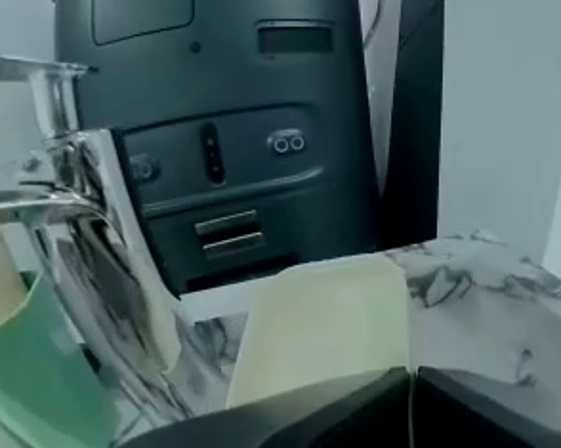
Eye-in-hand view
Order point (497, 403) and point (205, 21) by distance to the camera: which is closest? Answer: Point (497, 403).
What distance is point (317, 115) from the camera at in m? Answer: Approximately 0.464 metres.
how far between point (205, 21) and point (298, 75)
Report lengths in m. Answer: 0.160 metres or so.
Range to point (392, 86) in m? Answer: Somewhere near 0.649 metres.
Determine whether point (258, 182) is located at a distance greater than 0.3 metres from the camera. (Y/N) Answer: Y
